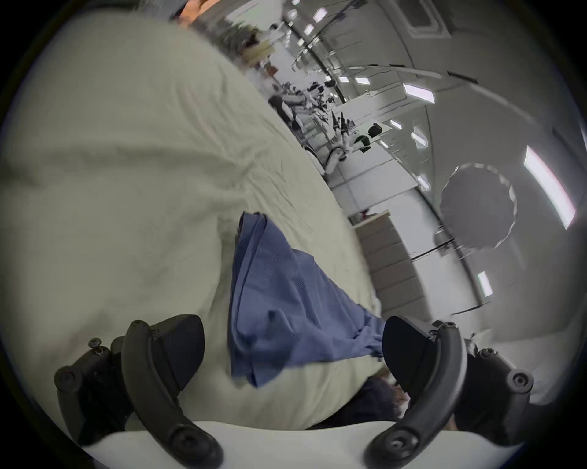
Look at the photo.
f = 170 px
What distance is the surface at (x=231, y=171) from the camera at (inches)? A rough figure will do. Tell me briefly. 8 inches, roughly.
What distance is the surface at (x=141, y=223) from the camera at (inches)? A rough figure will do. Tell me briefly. 3 inches, roughly.
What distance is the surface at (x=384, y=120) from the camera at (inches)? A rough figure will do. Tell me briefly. 190 inches, roughly.
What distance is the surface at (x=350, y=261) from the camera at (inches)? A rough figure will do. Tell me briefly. 26 inches, roughly.
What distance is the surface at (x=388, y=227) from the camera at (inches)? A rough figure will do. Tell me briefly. 53 inches, roughly.
